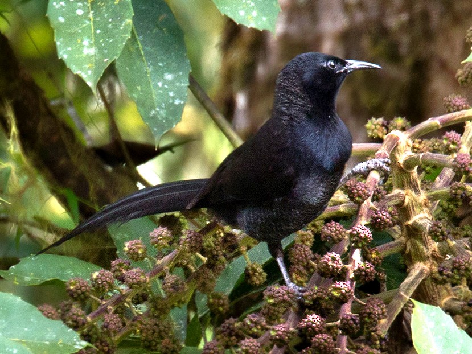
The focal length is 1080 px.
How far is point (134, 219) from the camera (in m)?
0.834
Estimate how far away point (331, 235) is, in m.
0.685
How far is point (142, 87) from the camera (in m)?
0.783
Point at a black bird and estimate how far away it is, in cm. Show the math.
Position in the image: (265, 164)
Edges: (40, 252), (379, 68)
Apparent span = √((379 - 40)² + (252 - 68)²) = 386 px
Real span ≈ 29.0 cm
Distance from the camera = focal length · real span / apparent span = 1080 · 29.0 / 386 = 81.1 cm
